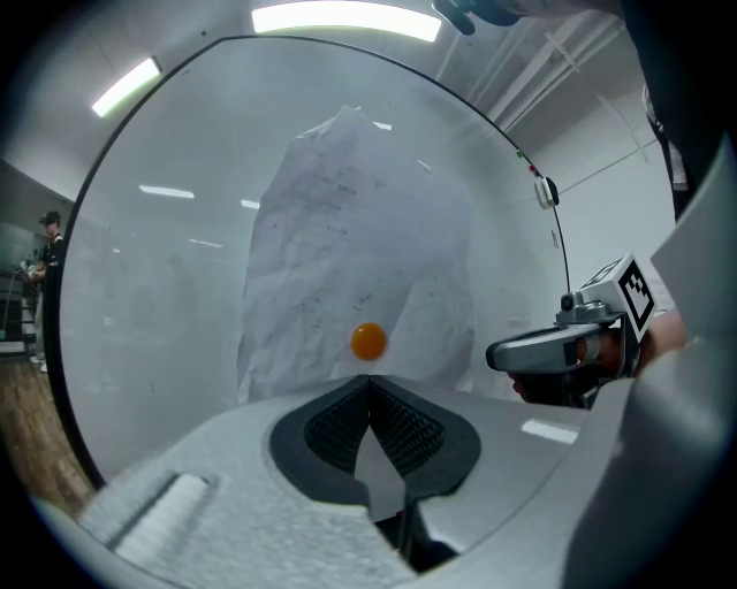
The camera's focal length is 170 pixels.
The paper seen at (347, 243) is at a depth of 13cm.
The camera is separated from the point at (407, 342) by 16cm.
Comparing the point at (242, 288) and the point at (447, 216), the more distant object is the point at (447, 216).
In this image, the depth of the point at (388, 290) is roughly 15cm.
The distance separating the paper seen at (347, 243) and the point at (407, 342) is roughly 10cm.
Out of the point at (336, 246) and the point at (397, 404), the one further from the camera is the point at (336, 246).
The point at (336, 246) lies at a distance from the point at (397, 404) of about 11cm.
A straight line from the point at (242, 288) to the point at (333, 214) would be 9cm long.
